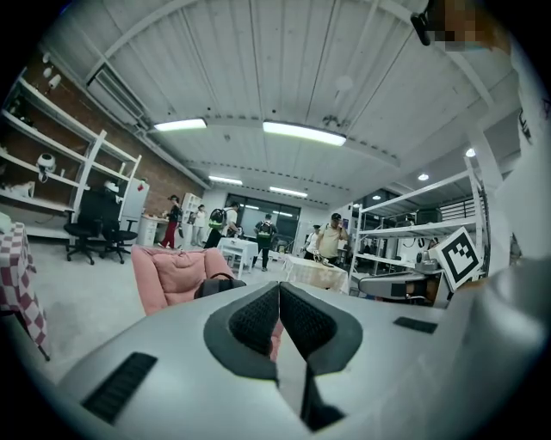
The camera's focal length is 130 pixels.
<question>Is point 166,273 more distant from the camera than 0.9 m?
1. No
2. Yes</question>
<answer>1</answer>
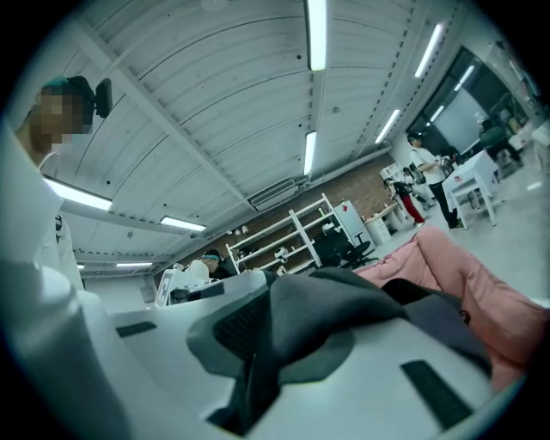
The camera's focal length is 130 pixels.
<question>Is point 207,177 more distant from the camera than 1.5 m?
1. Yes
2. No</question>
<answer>1</answer>
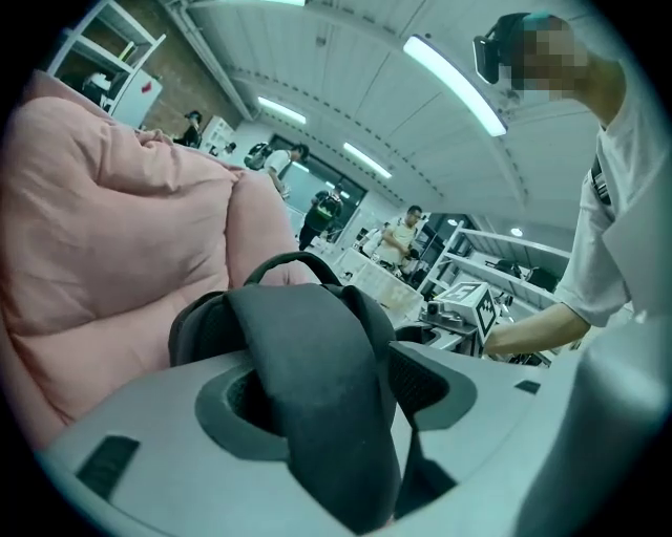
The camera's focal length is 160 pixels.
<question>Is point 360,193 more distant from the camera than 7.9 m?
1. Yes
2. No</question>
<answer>2</answer>
